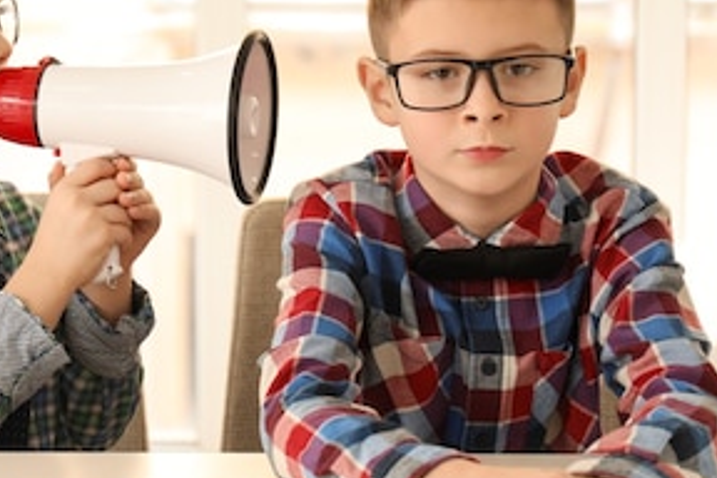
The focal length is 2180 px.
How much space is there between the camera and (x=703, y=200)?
4.12 meters

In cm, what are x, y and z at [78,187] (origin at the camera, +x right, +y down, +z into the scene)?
(-26, -5, 203)

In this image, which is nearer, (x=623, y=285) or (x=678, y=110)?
(x=623, y=285)

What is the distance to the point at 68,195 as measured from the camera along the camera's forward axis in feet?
6.65

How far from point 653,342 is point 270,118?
1.31ft

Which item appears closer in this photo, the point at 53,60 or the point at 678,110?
the point at 53,60

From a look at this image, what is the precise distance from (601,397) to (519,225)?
18 cm

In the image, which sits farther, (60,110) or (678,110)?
(678,110)

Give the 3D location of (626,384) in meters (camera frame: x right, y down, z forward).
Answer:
(0.24, 0.13, 1.95)

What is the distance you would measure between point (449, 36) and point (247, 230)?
0.38m

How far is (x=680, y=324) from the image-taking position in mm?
1962

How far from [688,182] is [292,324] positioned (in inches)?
90.2

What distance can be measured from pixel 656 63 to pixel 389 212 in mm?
1920

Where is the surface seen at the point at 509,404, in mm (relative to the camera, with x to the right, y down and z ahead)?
(142, 157, 2084)

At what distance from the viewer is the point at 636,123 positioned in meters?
3.95

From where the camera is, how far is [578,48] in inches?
83.0

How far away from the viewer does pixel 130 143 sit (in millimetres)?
2003

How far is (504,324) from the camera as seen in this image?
2.07 metres

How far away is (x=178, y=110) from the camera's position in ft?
6.41

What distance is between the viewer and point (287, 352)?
6.24 ft

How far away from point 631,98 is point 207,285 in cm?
84
